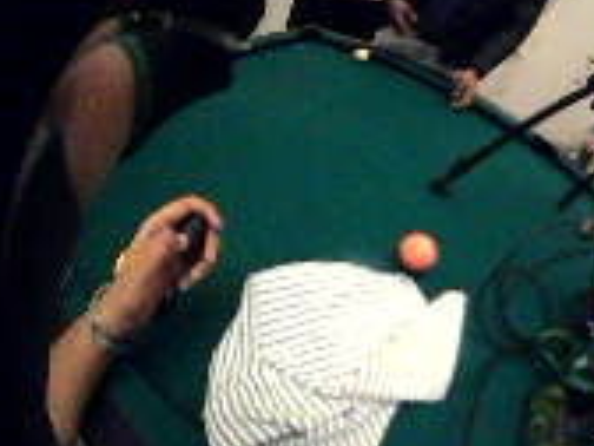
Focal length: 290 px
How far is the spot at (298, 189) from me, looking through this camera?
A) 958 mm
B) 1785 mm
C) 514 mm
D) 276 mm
C
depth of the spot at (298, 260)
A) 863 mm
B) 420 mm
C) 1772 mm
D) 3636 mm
B
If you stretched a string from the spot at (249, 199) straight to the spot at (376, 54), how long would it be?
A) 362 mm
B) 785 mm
B
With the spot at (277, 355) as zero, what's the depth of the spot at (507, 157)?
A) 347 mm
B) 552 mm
A
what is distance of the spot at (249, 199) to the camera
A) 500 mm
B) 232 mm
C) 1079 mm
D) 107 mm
A
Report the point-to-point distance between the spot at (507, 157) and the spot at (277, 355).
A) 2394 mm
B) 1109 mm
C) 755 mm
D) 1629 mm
C
